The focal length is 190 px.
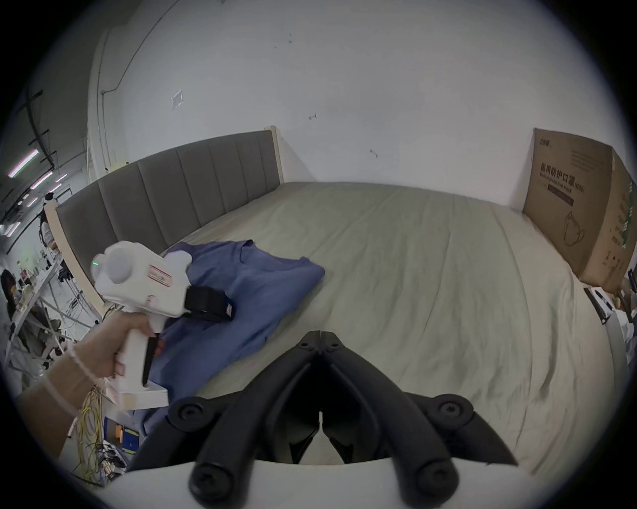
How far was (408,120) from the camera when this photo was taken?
70.0 centimetres

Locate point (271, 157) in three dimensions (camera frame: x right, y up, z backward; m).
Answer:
(-0.277, 0.576, -0.998)

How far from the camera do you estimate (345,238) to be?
19.04 inches

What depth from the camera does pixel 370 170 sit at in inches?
36.89

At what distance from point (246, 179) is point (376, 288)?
0.835m

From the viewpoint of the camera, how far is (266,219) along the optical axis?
2.109 feet

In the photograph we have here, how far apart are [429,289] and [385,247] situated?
0.518 feet

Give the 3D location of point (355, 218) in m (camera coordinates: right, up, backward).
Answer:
(0.116, 0.112, -0.573)

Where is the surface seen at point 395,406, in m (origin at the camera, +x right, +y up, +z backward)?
(0.025, -0.050, -0.045)

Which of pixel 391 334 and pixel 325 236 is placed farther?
pixel 325 236

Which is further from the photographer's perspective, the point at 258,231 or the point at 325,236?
the point at 258,231

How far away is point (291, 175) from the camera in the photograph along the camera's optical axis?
44.74 inches

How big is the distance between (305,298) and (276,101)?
115.8 centimetres

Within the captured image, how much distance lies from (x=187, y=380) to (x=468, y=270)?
0.553 m

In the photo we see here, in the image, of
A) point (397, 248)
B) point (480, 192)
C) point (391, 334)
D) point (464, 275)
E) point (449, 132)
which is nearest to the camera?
point (391, 334)

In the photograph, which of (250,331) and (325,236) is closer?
(250,331)

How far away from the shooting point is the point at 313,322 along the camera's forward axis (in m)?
0.281

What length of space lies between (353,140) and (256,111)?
0.662m

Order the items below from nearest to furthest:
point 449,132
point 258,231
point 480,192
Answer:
point 258,231, point 449,132, point 480,192

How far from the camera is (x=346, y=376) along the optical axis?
0.217 ft

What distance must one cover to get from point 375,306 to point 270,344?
0.176m

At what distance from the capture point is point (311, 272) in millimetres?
346

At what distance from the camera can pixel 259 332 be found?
26.0 centimetres
